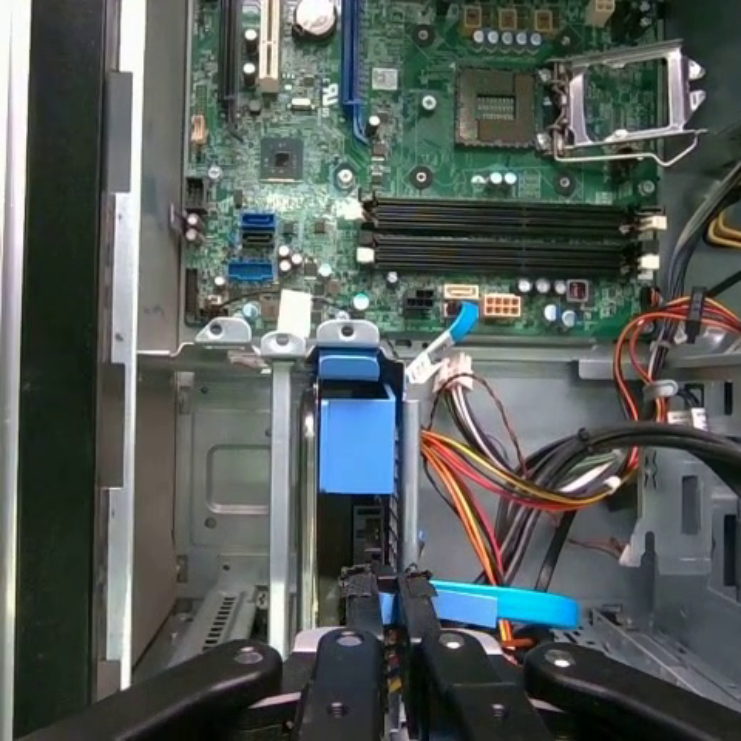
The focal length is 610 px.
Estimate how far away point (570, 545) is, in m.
0.331
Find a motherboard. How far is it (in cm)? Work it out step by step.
Location: (369, 169)
Edge pixels: (188, 163), (657, 170)
Apparent size = √((657 − 188)² + (170 − 163)²) = 469 px
Physical size ≈ 24.6 cm
Depth = focal length × physical size ÷ apparent size = 610 × 24.6 ÷ 469 = 32.0 cm
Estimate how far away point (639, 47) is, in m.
0.307
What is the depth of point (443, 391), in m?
0.316
